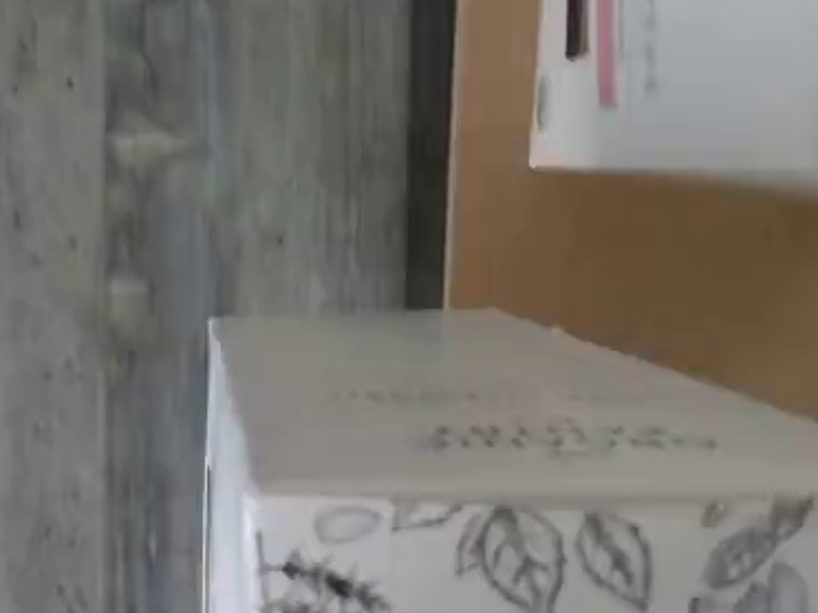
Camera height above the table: 16.2 inches
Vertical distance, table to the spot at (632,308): 2.8 inches
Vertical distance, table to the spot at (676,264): 2.9 inches
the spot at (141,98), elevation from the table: 0.0 inches
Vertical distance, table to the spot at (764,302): 2.9 inches
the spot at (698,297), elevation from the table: 2.9 inches
